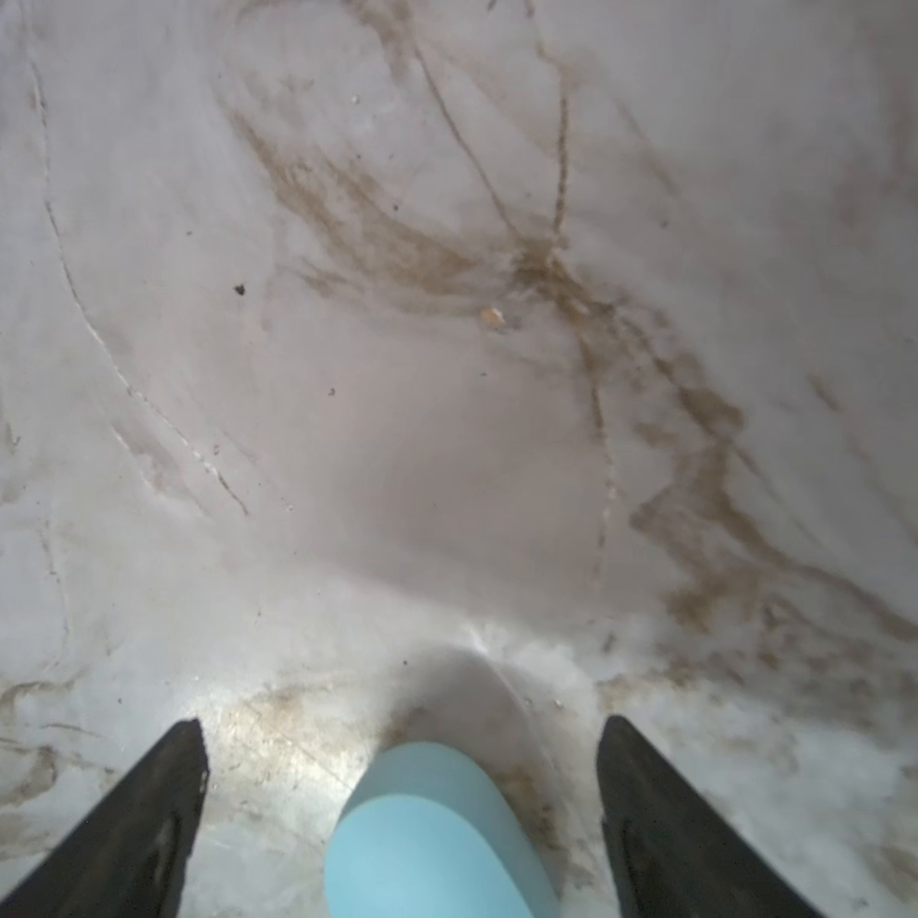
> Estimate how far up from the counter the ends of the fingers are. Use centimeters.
3.0 centimeters
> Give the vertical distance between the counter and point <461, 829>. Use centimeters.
2.4 centimeters
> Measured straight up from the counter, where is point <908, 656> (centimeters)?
0.0 centimeters
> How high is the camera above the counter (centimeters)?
12.0 centimeters
